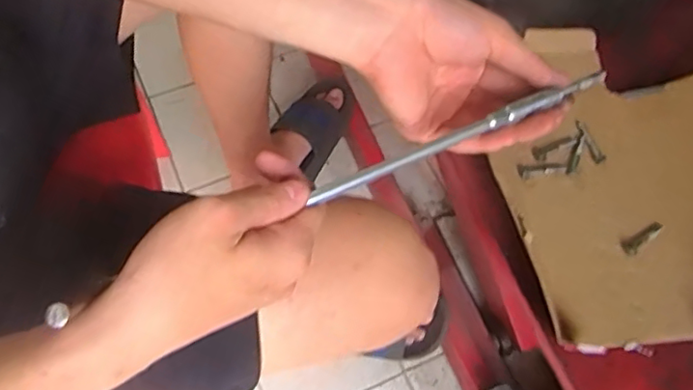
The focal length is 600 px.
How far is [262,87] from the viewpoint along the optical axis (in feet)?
2.515

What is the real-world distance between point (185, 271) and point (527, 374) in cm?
74.9

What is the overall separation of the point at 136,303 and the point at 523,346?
2.134ft

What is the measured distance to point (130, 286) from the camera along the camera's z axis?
10.15 inches

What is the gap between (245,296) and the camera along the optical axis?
11.12 inches

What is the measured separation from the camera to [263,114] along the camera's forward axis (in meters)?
0.778

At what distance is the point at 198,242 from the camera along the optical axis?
0.877 feet

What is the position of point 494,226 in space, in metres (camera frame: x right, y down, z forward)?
(0.111, 0.024, 0.452)

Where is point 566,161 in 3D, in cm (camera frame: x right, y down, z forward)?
(17.8, -2.7, 48.9)

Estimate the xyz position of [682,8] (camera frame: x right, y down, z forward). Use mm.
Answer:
(319, -177, 572)

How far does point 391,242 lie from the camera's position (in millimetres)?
404

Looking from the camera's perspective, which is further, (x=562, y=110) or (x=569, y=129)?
(x=569, y=129)

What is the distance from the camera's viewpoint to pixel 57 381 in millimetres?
247

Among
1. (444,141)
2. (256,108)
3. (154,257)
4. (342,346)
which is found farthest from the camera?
(256,108)

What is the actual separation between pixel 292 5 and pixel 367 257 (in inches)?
6.47

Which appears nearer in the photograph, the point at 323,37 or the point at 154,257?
the point at 154,257

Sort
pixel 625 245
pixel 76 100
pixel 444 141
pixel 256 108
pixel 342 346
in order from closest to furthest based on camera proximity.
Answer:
1. pixel 444 141
2. pixel 342 346
3. pixel 625 245
4. pixel 76 100
5. pixel 256 108

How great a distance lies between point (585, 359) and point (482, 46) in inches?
8.83

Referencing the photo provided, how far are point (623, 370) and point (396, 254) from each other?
0.177 meters

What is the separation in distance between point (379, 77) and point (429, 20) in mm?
41

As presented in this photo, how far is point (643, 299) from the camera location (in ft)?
1.440

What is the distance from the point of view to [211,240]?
0.269 metres

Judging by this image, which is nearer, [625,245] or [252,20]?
[252,20]
